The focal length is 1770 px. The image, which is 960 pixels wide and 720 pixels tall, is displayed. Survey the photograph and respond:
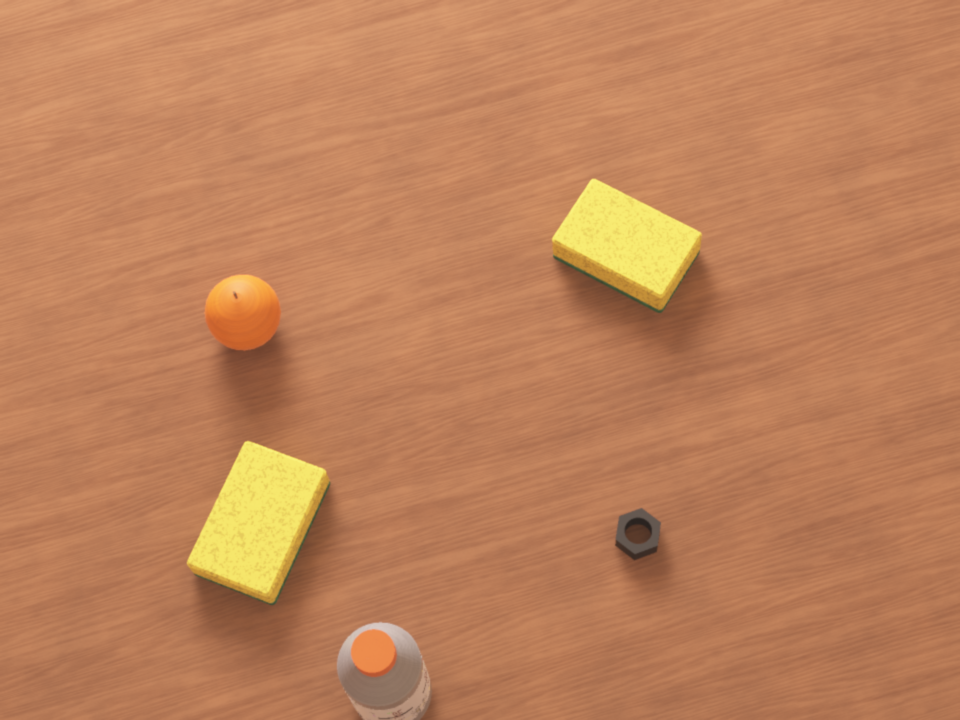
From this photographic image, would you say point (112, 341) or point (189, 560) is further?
point (112, 341)

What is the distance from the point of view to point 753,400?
1.392 meters

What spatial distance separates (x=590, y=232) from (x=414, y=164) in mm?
172

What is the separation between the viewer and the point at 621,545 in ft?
4.391

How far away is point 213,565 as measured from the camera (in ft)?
4.382

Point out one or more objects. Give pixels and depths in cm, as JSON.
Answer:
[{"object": "bottle", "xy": [384, 673], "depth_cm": 120.6}, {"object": "nut", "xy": [641, 520], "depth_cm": 134.7}]

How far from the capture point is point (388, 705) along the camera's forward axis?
1.227 m

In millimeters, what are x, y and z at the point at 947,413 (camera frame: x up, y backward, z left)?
(-42, -1378, -364)

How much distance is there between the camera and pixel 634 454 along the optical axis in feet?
4.528

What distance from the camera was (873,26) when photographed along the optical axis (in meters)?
1.520

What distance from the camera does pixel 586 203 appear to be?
143.3 cm

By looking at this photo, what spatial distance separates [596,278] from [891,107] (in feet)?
0.969

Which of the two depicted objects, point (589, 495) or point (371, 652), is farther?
point (589, 495)

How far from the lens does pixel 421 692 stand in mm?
1262

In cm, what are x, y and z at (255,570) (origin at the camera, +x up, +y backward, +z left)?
(-15.8, -133.2, 16.9)

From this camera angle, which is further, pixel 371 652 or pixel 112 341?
pixel 112 341

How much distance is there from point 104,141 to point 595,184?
42.6 centimetres

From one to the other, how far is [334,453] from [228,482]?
8.8 cm
